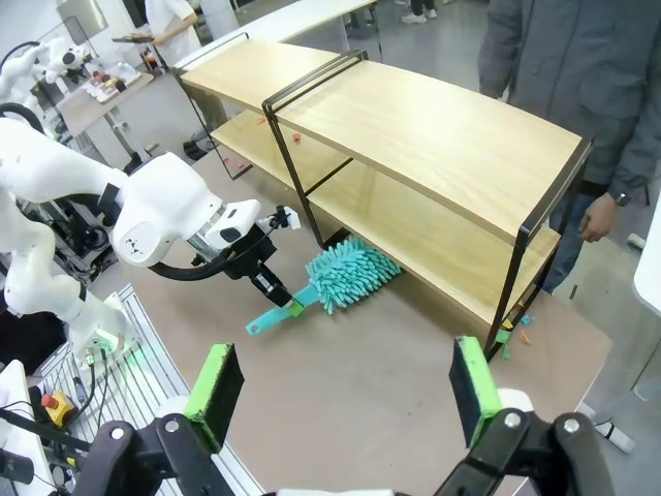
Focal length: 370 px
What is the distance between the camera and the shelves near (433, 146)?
0.416 m
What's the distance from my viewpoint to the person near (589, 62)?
0.480 m
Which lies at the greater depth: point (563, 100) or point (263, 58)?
Point (263, 58)
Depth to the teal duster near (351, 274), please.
0.650 m
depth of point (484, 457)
0.074 m
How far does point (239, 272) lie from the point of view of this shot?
0.569 m
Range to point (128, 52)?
2.889 m
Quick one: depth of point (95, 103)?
1.775 m
